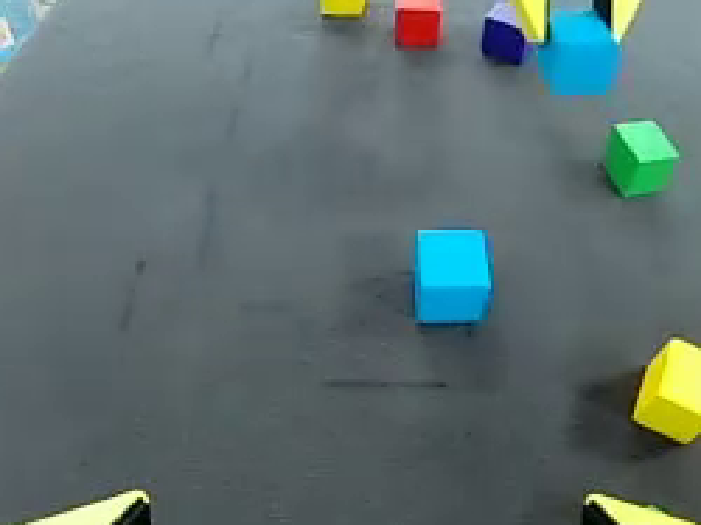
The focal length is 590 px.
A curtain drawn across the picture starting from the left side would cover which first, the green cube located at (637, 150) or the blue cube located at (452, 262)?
the blue cube
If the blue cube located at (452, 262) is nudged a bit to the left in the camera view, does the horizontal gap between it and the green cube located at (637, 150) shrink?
no
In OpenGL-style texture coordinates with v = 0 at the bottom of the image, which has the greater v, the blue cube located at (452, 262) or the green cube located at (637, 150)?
the green cube
